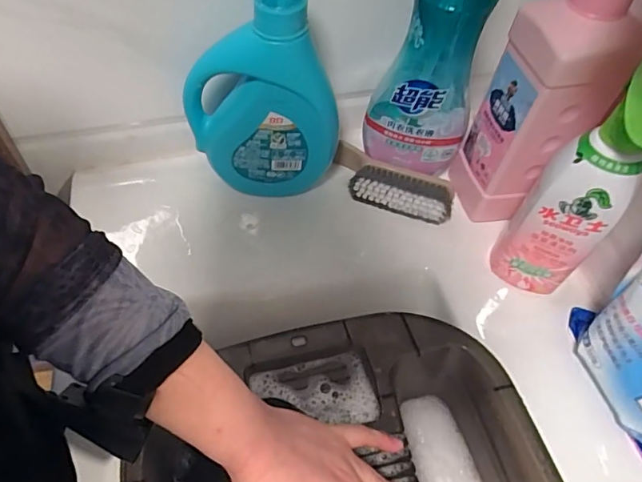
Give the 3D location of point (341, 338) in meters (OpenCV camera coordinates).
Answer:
(0.016, 0.089, 0.454)

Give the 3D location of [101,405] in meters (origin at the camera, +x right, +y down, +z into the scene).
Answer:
(-0.155, 0.116, 0.326)

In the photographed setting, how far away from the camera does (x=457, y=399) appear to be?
0.474 meters

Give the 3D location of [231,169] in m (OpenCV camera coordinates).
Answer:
(-0.098, -0.077, 0.510)

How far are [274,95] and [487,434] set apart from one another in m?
0.349

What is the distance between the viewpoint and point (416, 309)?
1.561ft

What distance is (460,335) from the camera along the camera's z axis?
1.501 feet

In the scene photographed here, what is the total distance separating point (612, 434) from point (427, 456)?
14.8 cm

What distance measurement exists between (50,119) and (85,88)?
0.192 ft

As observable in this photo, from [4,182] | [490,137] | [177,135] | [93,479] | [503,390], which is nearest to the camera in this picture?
[4,182]

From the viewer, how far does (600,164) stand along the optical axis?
0.383m

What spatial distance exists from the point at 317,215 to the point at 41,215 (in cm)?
36.9

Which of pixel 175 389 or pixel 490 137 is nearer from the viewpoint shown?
pixel 175 389

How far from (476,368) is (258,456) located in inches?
8.37

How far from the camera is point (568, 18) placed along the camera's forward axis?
384 mm

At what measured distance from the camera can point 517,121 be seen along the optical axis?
0.442m

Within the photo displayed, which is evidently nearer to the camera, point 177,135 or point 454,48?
point 454,48

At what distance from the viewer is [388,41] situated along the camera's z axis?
783 mm

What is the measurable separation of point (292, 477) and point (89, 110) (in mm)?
422

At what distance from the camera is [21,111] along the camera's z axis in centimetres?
48.2

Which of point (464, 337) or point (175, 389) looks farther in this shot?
point (464, 337)

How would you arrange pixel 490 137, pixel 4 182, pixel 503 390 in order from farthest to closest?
pixel 490 137, pixel 503 390, pixel 4 182

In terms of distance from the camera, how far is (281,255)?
24.77 inches
